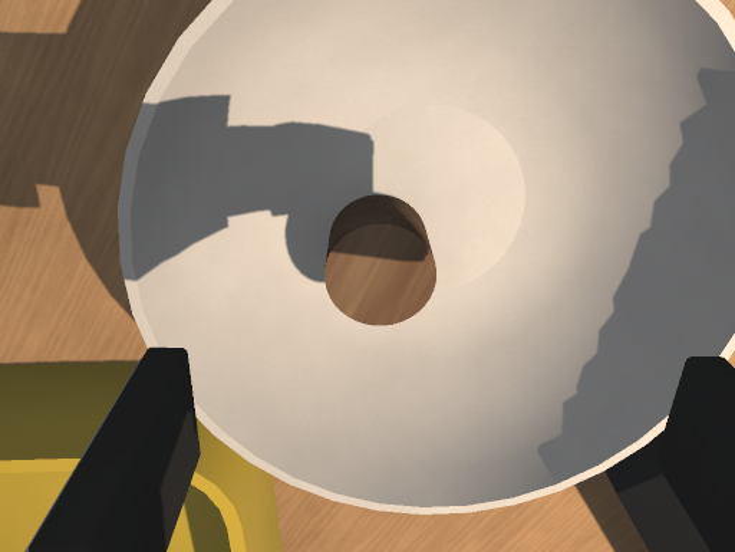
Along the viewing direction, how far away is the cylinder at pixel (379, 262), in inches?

6.9 inches

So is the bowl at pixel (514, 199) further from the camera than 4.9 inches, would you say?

Yes

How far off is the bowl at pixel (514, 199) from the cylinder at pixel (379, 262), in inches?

2.2 inches

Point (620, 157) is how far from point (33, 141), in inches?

7.3 inches

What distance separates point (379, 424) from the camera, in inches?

7.9 inches

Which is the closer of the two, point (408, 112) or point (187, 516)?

Point (408, 112)

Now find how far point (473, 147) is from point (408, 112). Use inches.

0.9 inches

